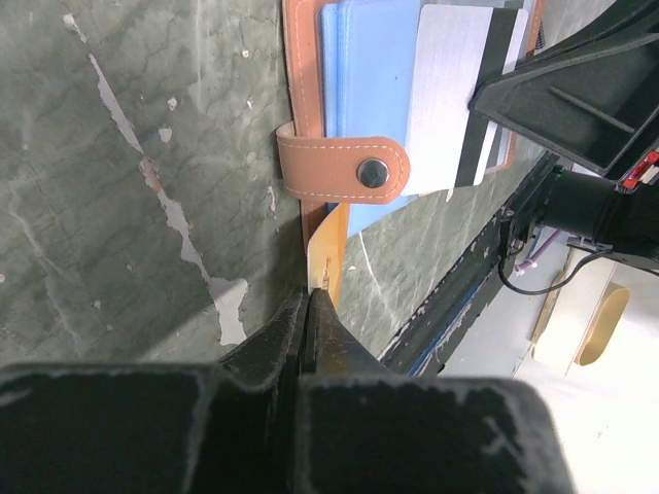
**Question:** How far does the surface at column 587, row 390 sit from the surface at column 445, row 350?
**Answer:** 124.7 cm.

**Question:** Point to the card holder, then give the depth in centimeters.
**Answer:** column 300, row 62, 13.3 cm

**Question:** How far does the surface at column 495, row 154 sit from the orange card at column 327, row 248?
**Answer:** 12.4 cm.

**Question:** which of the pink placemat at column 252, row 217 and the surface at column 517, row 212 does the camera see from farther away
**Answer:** No pink placemat visible.

**Question:** What depth would a depth sensor at the camera report for the surface at column 635, row 391?
**Answer:** 118.3 cm.

